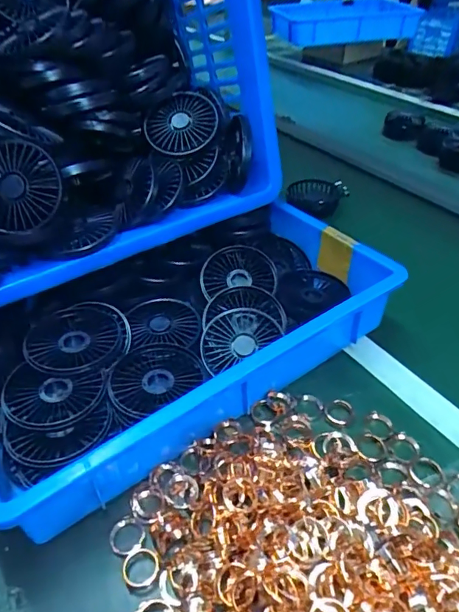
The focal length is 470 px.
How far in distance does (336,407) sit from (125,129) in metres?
0.380

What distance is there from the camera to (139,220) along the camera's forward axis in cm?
51.1

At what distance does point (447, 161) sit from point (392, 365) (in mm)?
627

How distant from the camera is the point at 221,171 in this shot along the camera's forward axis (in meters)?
0.550

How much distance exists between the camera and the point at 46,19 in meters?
0.466

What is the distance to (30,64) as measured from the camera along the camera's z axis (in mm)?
470

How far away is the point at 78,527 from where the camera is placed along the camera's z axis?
37.4 cm

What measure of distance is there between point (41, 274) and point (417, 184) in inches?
33.39

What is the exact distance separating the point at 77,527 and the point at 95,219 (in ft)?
0.986

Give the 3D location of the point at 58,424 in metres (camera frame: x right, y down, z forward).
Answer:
(-0.144, 0.101, 0.393)

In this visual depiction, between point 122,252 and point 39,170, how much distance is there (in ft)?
0.359

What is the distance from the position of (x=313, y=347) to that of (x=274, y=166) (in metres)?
0.238

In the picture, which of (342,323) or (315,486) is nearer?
(315,486)

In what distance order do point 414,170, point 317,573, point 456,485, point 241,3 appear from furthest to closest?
point 414,170 → point 241,3 → point 456,485 → point 317,573

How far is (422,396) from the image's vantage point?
480 millimetres

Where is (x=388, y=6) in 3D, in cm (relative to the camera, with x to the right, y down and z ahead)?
(53.9, -101.9, 158.1)

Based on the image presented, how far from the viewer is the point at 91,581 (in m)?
0.344

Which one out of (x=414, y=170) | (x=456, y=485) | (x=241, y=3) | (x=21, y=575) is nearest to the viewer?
(x=21, y=575)

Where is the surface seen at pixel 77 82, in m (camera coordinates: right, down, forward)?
(-0.159, -0.233, 0.485)

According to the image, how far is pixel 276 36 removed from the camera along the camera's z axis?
68.81 inches

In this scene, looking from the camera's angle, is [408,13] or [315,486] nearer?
[315,486]

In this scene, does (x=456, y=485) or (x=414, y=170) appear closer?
(x=456, y=485)

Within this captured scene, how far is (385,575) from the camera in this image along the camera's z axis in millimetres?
301
